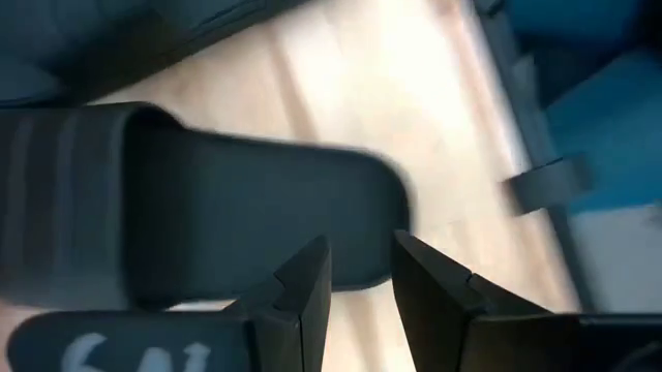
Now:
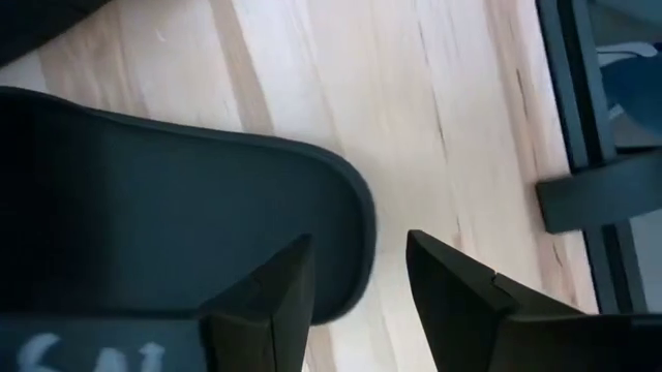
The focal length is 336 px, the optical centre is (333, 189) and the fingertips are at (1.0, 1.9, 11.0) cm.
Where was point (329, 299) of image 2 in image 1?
[369, 272]
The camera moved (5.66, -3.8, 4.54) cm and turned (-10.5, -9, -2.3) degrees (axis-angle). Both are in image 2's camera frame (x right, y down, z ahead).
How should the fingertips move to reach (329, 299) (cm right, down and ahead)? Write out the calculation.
Same point in image 1: (369, 272)
Lens distortion: small
With the camera's turn undone = (369, 272) rotated by (10.5, 9, 2.3) degrees = (420, 213)
Shift in x = 420 - 329 = 91 px
Pixels from centre = 420 - 333 = 87 px
Depth = (focal length · move right - pixels from centre · move ahead) / shift = (336 · 5.66 - 87 · 4.54) / 91 = (1901.76 - 394.98) / 91 = 1506.78 / 91 = 16.6 cm
Right of the camera = (x - centre x) · depth / focal length = (329 - 333) · 16.6 / 336 = -0.2 cm
Down from the camera = (y - centre y) · depth / focal length = (299 - 189) · 16.6 / 336 = 5.4 cm
From the fingertips = (right, down, depth) - fingertips = (-0.2, 5.4, 16.6) - (1.0, 1.9, 11.0) = (-1.2, 3.5, 5.6) cm
Would the fingertips close on that exact spot? no
